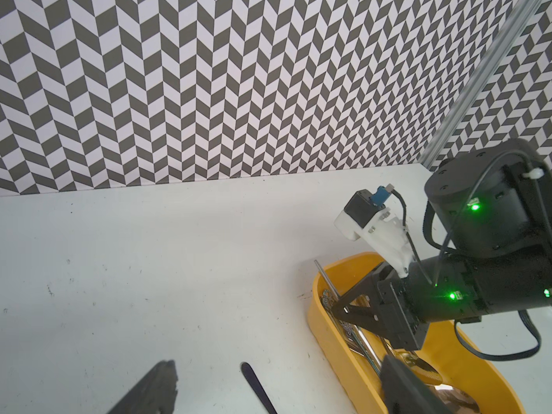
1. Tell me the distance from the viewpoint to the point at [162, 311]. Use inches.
Somewhere near 13 inches.
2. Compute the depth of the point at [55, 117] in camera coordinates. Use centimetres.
37 centimetres.
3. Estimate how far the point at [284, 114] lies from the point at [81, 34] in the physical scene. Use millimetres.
That's roughly 344 millimetres.
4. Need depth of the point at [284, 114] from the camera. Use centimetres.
That's 55 centimetres.
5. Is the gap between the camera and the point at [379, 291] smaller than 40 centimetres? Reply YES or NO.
YES
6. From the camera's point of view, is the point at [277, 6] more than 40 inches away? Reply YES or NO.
NO
